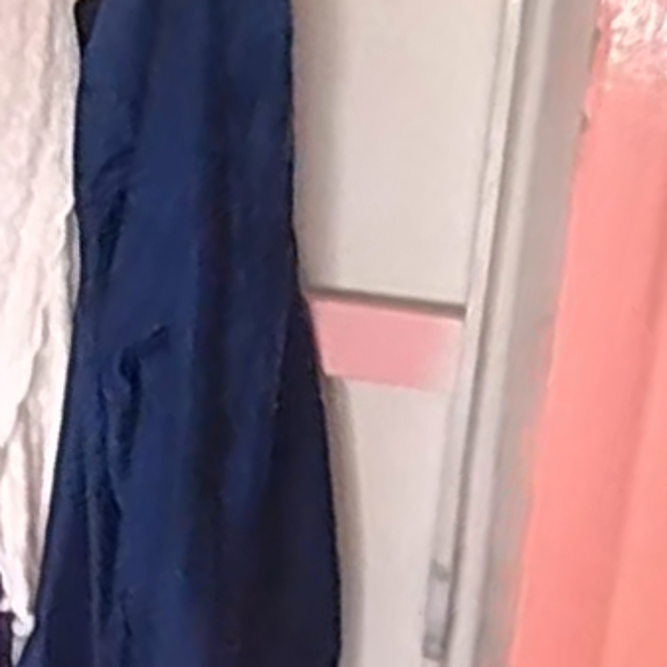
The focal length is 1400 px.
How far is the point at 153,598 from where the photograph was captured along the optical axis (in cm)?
98.8

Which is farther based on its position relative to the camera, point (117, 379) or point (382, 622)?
point (382, 622)

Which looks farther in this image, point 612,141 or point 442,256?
point 442,256

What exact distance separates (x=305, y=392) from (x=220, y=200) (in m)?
0.206

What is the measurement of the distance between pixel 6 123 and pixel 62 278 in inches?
4.54

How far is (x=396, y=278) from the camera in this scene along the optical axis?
1054 mm

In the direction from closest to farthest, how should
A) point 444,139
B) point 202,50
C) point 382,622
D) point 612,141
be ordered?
point 612,141, point 202,50, point 444,139, point 382,622

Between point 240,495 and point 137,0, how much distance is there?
35.9 centimetres

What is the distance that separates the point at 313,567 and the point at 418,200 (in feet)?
0.991

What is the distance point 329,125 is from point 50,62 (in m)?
0.215

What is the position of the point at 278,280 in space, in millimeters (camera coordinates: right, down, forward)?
(-41, -39, 1020)

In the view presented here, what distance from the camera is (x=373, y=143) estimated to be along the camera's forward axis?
3.365 ft

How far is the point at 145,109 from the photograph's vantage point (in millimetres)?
927

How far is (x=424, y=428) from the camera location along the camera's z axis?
1.086 m

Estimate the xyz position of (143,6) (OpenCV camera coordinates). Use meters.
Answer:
(-0.125, -0.215, 0.907)

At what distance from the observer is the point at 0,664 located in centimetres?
102.4

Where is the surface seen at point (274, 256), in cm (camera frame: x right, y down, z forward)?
(-4.3, -5.6, 100.9)

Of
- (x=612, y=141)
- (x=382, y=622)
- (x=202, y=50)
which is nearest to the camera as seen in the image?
(x=612, y=141)

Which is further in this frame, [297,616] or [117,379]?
[297,616]

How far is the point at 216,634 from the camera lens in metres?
1.009

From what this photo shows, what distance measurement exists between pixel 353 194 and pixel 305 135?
5.8 centimetres

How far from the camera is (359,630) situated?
44.94 inches

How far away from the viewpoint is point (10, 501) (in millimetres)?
1012
